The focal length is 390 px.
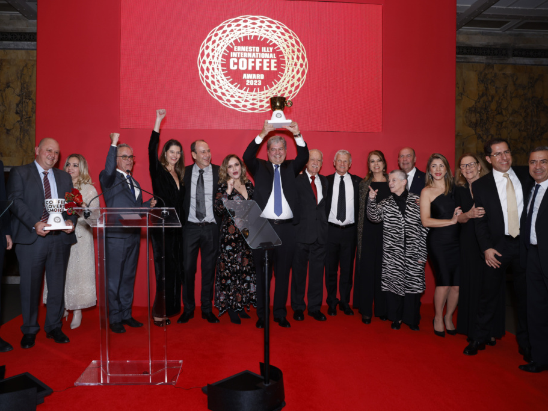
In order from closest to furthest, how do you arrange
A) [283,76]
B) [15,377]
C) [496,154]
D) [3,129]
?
[15,377] → [496,154] → [283,76] → [3,129]

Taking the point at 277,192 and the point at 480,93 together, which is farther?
the point at 480,93

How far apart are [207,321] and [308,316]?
3.78ft

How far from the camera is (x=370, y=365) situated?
3230 millimetres

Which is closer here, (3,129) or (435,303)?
(435,303)

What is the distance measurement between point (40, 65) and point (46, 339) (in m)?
3.23

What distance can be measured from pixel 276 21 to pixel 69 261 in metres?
3.78

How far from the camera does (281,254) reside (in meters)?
4.16

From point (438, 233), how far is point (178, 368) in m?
2.74

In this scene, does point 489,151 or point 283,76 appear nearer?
point 489,151

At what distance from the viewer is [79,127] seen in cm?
471

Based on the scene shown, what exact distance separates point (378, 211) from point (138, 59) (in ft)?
11.2

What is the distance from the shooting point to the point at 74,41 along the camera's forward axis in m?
4.68

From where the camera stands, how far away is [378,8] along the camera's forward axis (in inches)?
201

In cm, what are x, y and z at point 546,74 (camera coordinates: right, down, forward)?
(598, -287, 871)

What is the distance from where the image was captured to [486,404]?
2661 millimetres

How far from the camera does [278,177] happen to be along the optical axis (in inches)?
167

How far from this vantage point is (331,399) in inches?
105

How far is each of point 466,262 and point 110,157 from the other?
3642mm

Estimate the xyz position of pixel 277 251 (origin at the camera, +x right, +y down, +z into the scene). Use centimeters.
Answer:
(3, 50, 415)

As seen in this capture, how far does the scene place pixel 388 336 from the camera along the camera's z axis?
3.92 metres

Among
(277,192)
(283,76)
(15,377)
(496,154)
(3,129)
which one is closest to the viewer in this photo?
(15,377)

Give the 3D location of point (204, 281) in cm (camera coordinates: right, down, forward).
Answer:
(-78, 85, 434)
